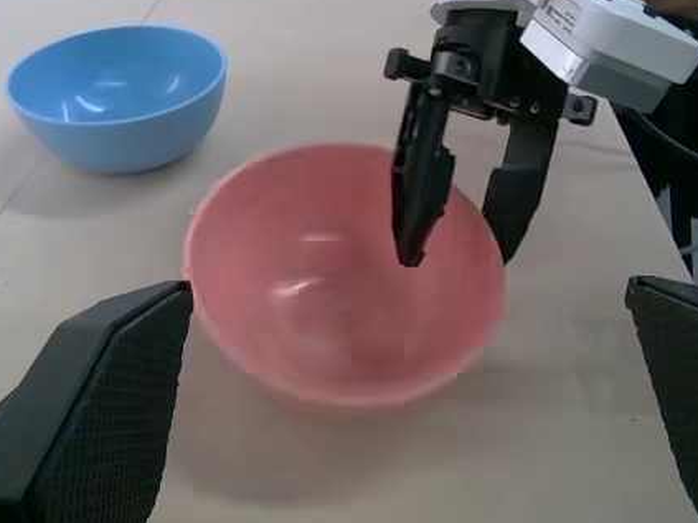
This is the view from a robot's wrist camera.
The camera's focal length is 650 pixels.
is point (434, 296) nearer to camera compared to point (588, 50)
no
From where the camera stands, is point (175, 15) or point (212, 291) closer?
point (212, 291)
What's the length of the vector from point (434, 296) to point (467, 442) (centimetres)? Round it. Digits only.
7
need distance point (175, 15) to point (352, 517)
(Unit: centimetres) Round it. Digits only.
50
